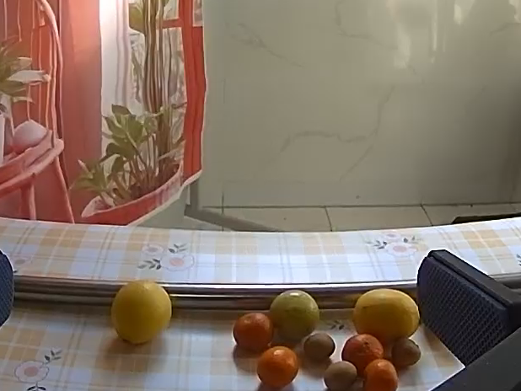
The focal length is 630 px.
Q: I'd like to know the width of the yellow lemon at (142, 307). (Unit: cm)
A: About 5.6 centimetres.
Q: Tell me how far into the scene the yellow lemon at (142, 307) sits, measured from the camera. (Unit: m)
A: I'd say 0.555 metres.
